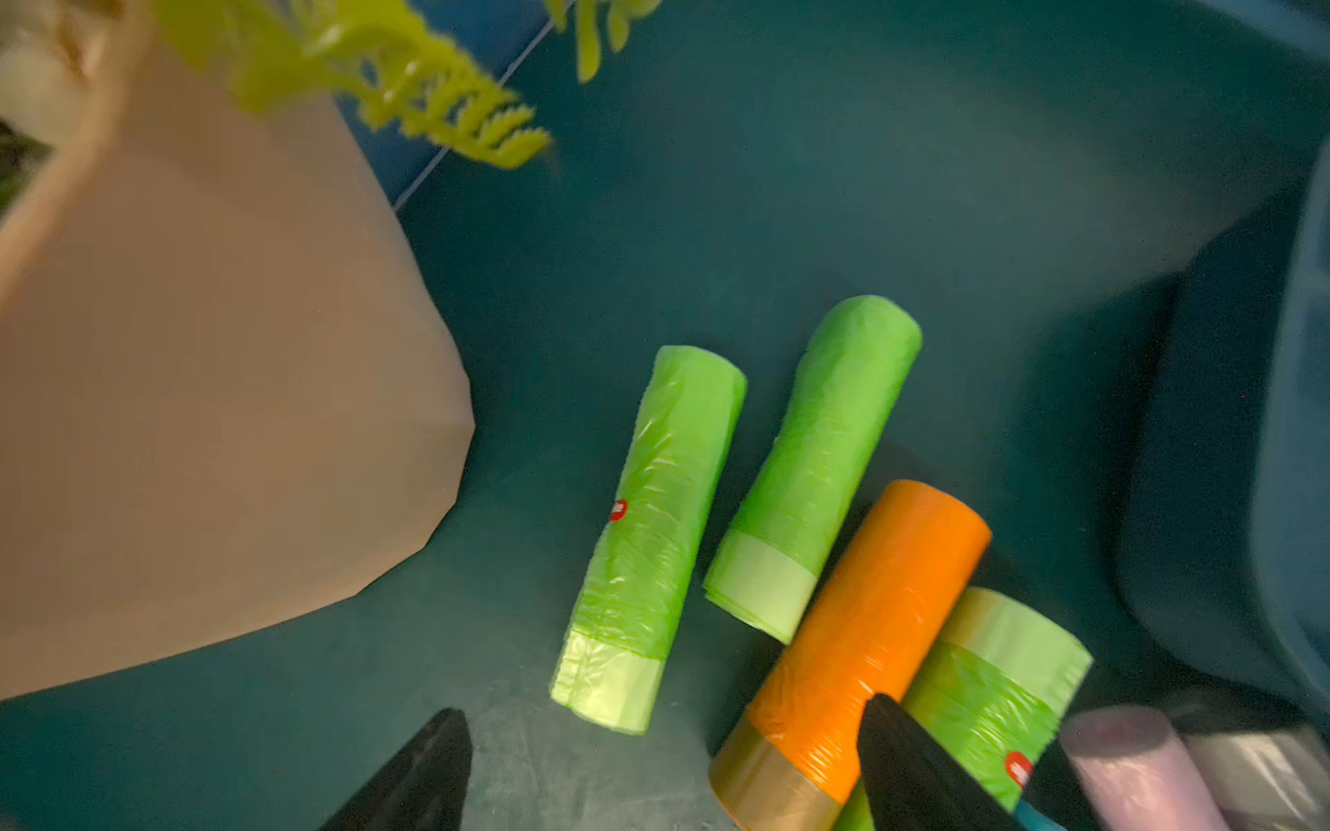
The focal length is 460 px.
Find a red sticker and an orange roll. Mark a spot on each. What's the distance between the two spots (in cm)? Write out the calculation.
Red sticker: at (1018, 766), depth ≈ 16.6 cm
Orange roll: at (884, 604), depth ≈ 18.3 cm
Gap across the image ≈ 6.4 cm
Depth gap = 18.3 − 16.6 = 1.7 cm
Total distance = √(gap across the image² + depth gap²) = √(6.4² + 1.7²) = 6.6 cm
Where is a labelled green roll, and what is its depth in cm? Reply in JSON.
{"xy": [1004, 667], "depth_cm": 17.2}
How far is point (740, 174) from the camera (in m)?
0.272
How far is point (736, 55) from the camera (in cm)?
29.1
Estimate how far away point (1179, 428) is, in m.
0.199
